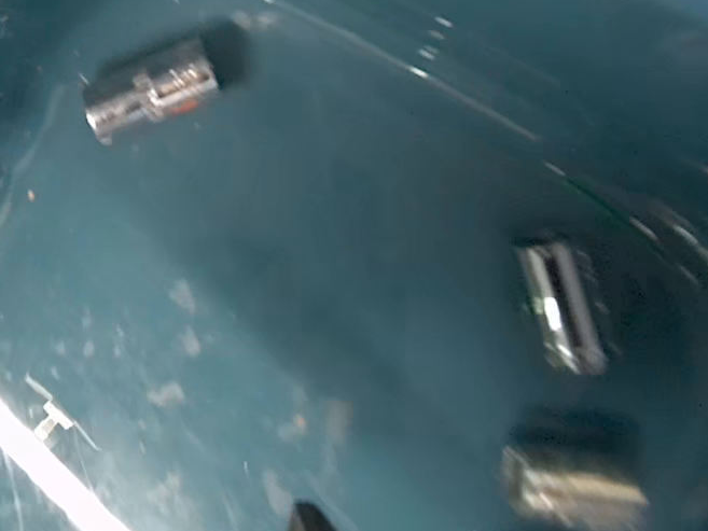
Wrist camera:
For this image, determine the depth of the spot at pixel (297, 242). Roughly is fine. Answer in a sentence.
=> The spot at pixel (297, 242) appears at a camera distance of 15 cm.
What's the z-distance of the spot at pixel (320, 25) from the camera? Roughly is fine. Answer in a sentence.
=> Looking through the camera, the spot at pixel (320, 25) is about 14 cm away.
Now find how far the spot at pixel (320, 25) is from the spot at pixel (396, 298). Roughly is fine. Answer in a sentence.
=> The spot at pixel (396, 298) and the spot at pixel (320, 25) are 5 cm apart.
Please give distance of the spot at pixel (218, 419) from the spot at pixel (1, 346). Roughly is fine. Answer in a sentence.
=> The distance from the spot at pixel (218, 419) to the spot at pixel (1, 346) is 5 cm.
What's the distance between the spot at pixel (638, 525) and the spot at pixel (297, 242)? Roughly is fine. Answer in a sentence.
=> The actual distance between the spot at pixel (638, 525) and the spot at pixel (297, 242) is close to 8 cm.
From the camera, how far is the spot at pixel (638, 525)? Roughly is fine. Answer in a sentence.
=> From where the picture was taken, the spot at pixel (638, 525) is about 16 cm away.
